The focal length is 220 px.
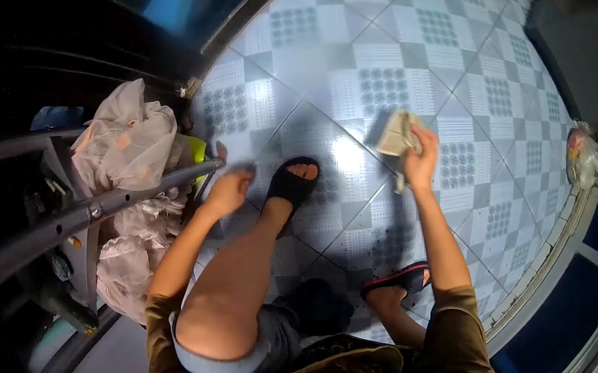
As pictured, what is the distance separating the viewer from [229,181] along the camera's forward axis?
0.433 meters

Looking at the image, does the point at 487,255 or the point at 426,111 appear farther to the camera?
the point at 487,255

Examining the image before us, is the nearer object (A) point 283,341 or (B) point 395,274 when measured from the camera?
(A) point 283,341

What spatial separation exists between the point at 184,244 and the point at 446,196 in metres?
0.676

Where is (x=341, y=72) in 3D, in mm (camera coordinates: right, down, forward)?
(106, -298, 523)

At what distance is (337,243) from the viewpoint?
0.614m

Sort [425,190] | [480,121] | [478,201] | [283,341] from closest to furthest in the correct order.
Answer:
[283,341], [425,190], [480,121], [478,201]

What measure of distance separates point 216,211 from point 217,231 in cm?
25.1

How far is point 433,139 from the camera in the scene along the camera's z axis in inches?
15.15

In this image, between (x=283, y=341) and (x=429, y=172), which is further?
(x=429, y=172)

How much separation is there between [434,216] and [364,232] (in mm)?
281

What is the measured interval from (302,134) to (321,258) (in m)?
0.355

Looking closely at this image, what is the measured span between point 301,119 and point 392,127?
0.780 ft

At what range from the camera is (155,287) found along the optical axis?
30.4cm

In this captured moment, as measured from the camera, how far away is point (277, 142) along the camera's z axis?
574 millimetres

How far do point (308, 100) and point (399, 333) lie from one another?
0.668 m

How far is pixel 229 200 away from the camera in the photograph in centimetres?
41.8

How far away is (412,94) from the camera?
20.02 inches

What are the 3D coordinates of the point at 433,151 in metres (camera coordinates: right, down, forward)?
(0.264, -0.068, 0.381)

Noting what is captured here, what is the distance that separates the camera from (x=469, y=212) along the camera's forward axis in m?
0.558

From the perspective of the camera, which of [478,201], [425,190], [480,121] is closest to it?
[425,190]

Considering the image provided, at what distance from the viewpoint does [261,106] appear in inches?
22.14

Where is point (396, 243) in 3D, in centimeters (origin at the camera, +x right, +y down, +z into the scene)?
(28.3, 17.2, 59.9)
